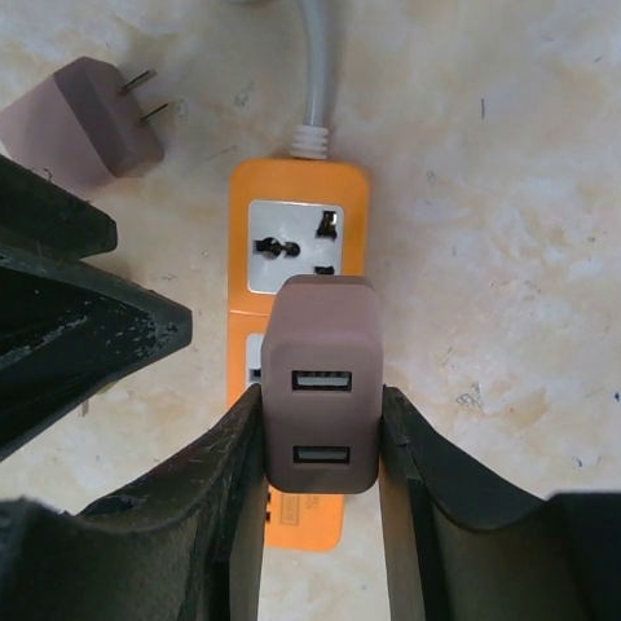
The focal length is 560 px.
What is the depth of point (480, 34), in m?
0.203
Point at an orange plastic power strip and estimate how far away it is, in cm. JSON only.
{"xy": [318, 184], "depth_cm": 19.1}
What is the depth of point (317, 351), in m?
0.113
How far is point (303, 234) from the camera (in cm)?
19.7
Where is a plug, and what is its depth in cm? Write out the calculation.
Location: (75, 135)
Edge pixels: (57, 72), (119, 178)
Span in the image = sqrt((119 - 57)^2 + (178 - 72)^2) = 123 px
Physical span: about 4.1 cm
Distance = focal length * physical span / span in the image = 560 * 4.1 / 123 = 18.7 cm
